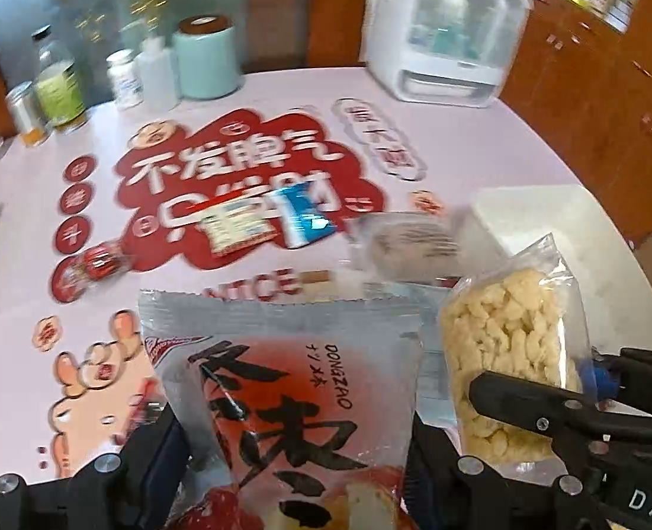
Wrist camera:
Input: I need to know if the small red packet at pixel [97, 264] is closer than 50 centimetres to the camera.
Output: yes
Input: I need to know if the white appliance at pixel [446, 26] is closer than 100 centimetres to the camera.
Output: yes
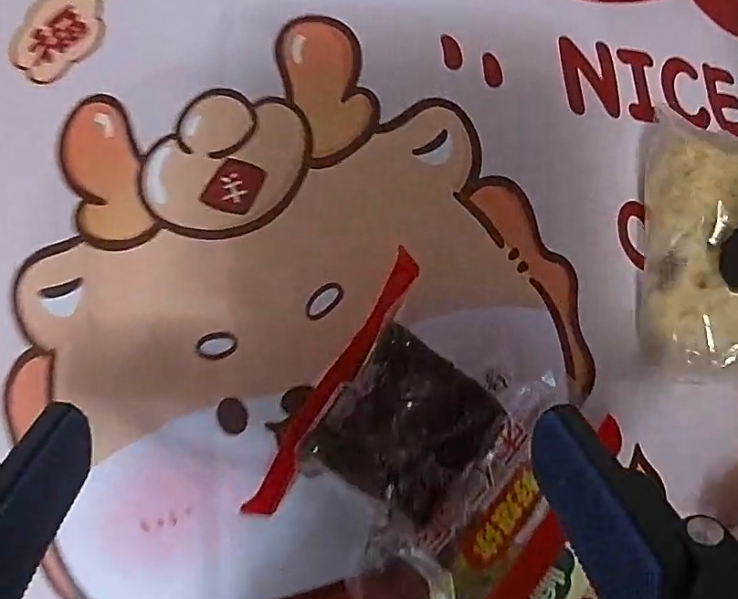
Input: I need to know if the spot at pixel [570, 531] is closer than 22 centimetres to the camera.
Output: yes
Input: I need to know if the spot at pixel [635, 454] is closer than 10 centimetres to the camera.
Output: no
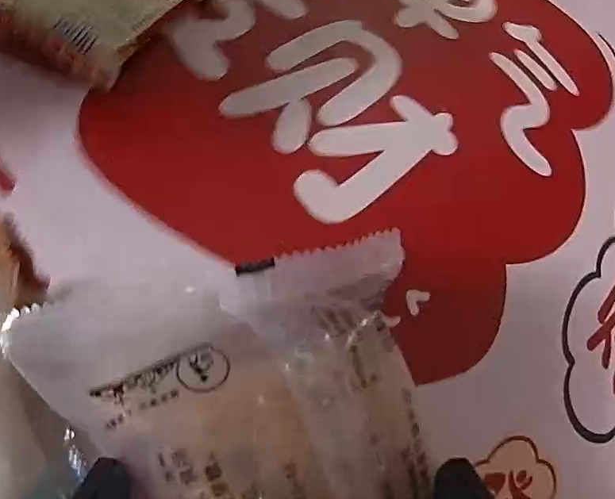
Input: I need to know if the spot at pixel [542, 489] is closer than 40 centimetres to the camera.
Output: yes
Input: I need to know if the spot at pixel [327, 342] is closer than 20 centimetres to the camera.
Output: yes
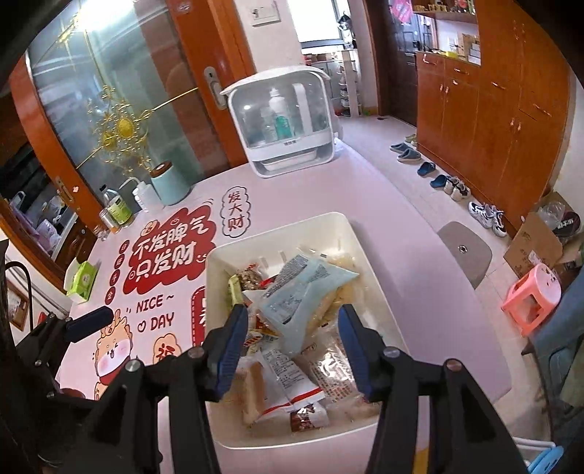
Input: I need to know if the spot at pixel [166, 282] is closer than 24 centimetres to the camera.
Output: no
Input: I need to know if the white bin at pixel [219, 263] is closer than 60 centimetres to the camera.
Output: yes
